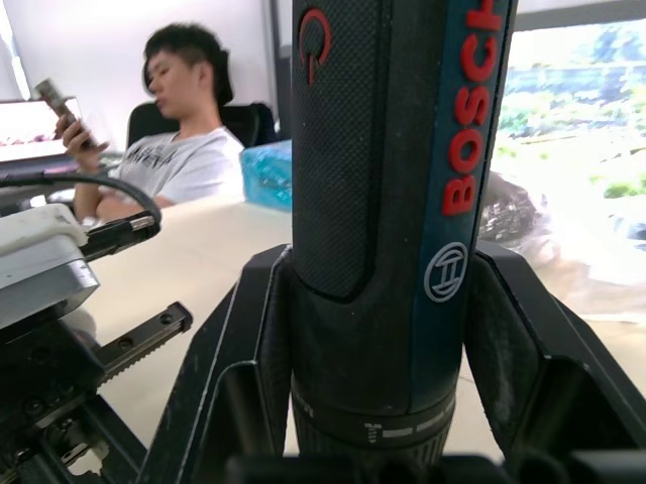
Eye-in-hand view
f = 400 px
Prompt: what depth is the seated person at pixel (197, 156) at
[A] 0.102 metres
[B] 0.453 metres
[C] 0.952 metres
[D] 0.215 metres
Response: C

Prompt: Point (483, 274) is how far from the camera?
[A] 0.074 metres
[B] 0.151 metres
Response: A

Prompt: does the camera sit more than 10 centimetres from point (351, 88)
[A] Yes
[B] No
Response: B

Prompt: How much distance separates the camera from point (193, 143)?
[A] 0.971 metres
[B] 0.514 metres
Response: A

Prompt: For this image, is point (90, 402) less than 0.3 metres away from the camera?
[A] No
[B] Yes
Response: B

